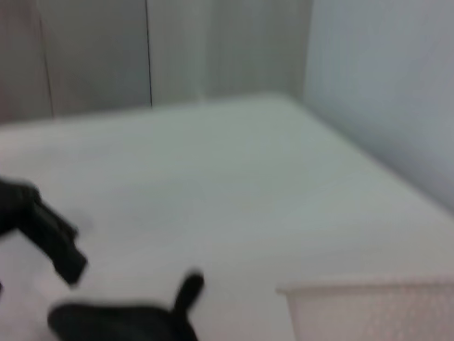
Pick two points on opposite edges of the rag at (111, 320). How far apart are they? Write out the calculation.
Physical span ≈ 9.5 cm
Opposite edges: (48, 324), (187, 316)
Span in pixels = √((187 - 48)² + (324 - 316)²) = 139 px
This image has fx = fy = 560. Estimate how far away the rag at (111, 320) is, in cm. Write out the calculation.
Distance = focal length × physical span / span in pixels = 560 × 9.5 / 139 = 38.3 cm
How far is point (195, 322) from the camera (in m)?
0.427
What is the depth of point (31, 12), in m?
1.743
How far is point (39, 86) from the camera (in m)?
1.857
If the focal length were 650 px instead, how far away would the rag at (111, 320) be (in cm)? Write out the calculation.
Distance = focal length × physical span / span in pixels = 650 × 9.5 / 139 = 44.4 cm
